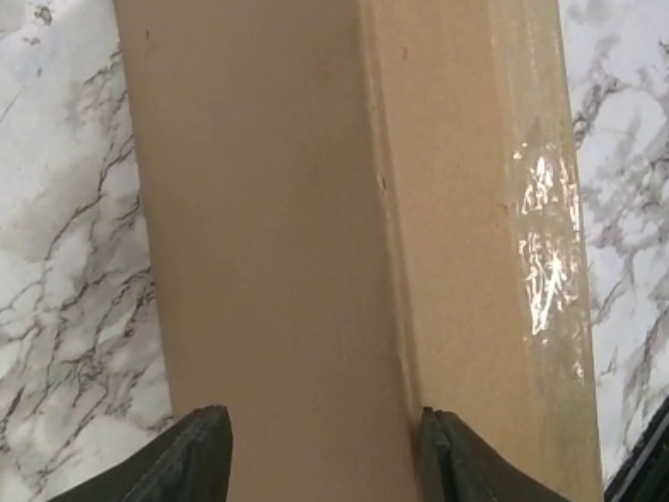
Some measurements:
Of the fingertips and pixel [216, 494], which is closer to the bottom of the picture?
pixel [216, 494]
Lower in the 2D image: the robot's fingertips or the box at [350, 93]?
the robot's fingertips
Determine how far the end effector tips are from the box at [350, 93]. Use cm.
7.6
